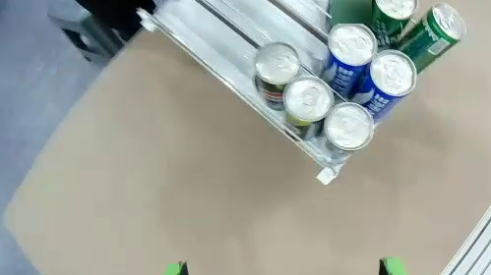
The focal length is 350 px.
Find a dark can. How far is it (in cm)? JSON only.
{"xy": [277, 63], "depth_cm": 37.9}
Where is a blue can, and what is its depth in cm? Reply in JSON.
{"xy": [352, 43], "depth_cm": 36.2}
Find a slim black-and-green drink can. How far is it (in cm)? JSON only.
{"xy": [396, 1], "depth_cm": 36.8}
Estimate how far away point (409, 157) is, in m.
0.49
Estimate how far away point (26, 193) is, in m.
0.49
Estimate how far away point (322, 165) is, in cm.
47.6
